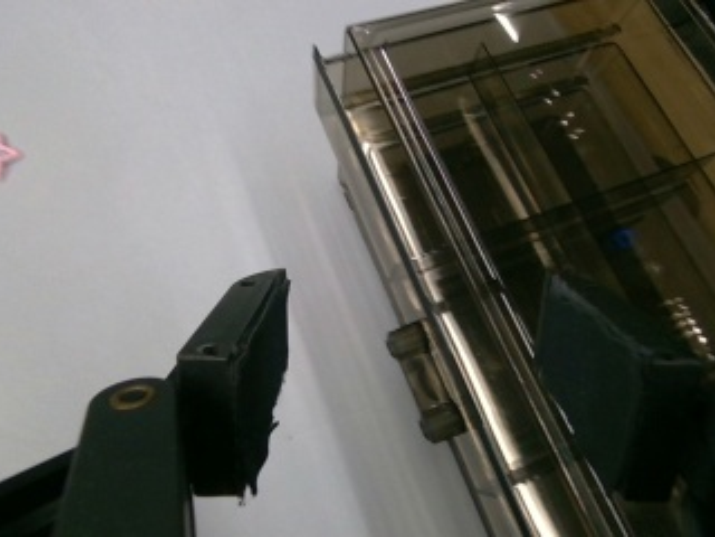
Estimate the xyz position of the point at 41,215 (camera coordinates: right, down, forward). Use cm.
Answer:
(-15.8, -2.6, 24.4)

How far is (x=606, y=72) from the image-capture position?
8.71 inches

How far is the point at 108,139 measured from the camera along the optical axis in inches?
10.25

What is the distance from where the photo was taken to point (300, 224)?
248 millimetres

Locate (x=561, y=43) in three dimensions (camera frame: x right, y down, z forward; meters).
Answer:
(0.087, -0.096, 0.204)

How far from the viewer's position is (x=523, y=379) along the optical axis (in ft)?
0.391

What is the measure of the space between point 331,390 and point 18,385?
5.48 inches

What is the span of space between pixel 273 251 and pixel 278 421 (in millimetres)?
81

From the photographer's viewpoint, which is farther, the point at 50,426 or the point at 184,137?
the point at 184,137

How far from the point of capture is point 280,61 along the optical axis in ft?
0.925

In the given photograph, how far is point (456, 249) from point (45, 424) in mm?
194

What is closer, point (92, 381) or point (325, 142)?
point (92, 381)

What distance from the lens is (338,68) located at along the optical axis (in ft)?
0.553

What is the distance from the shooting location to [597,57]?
0.220 m

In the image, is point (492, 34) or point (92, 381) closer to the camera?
point (492, 34)

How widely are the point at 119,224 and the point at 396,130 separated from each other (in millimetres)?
161

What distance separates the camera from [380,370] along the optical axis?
0.737 ft
